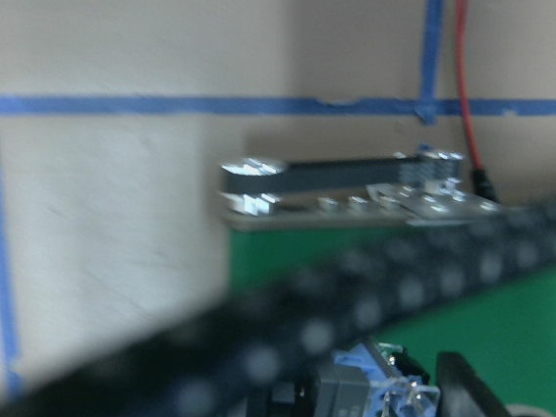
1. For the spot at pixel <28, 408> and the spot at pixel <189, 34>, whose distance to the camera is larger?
spot at pixel <189, 34>
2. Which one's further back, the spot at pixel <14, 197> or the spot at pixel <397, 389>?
spot at pixel <14, 197>
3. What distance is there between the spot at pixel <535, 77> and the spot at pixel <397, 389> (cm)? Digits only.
22.1
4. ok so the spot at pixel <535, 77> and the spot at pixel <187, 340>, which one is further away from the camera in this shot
spot at pixel <535, 77>
